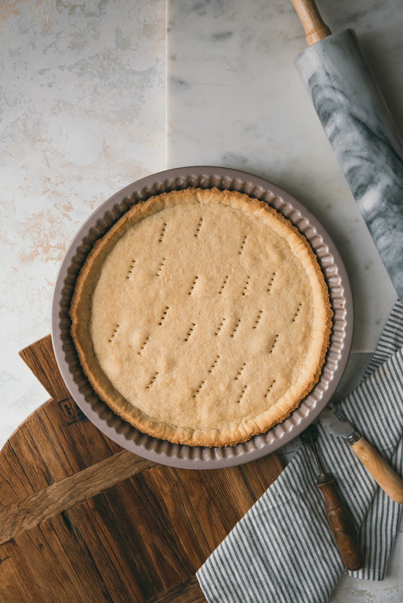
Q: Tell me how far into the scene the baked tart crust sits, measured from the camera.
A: about 16.1 in
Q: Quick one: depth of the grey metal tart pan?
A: about 15.9 in
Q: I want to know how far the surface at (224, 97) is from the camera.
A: about 16.9 in
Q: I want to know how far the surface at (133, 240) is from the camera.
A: about 16.2 in
